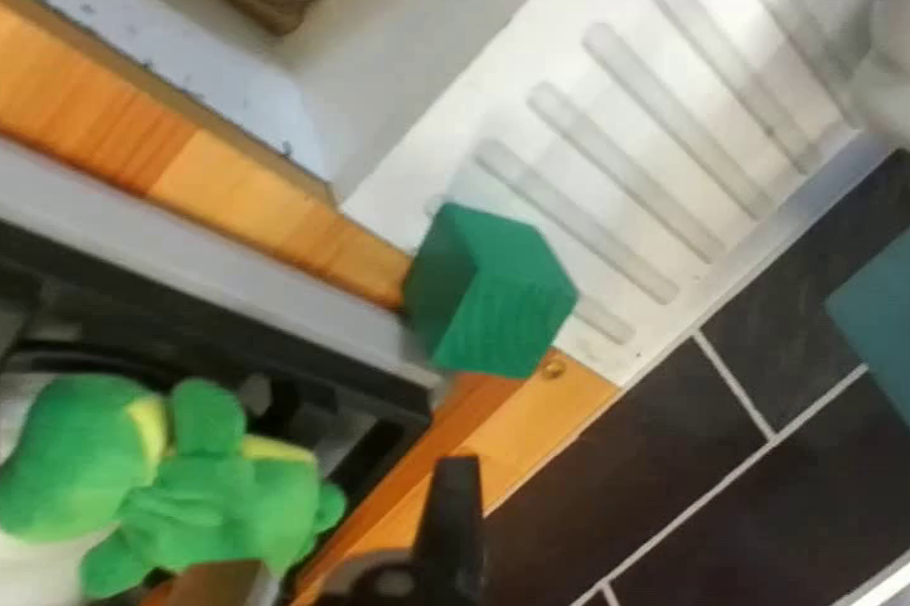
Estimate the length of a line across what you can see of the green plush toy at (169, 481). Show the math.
Actual size ≈ 5.4 cm
Endpoints: (87, 594), (234, 395)
Size in the image = √((234 - 87)² + (594 - 395)²) = 247 px
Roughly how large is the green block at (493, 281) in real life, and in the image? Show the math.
Actual size ≈ 4.0 cm
Endpoints: (452, 368), (522, 223)
Size in the image = √((522 - 452)² + (368 - 223)²) = 161 px
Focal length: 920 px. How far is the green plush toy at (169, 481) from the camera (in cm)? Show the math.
Depth = focal length × actual size / size in the image = 920 × 5.4 / 247 = 20.1 cm
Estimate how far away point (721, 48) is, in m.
0.22
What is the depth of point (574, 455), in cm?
29.7
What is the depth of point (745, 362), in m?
0.27
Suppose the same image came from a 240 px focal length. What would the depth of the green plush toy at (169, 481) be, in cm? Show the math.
Depth = focal length × actual size / size in the image = 240 × 5.4 / 247 = 5.2 cm
